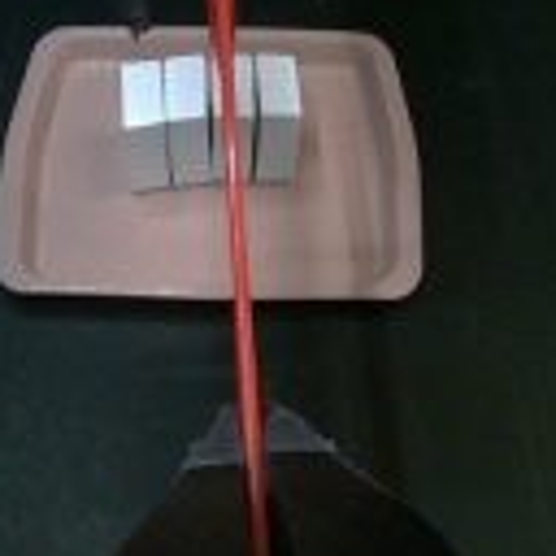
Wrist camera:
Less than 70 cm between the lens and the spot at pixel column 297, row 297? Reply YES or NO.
YES
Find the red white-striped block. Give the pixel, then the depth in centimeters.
I can't answer that: there isn't a red white-striped block in the photo.
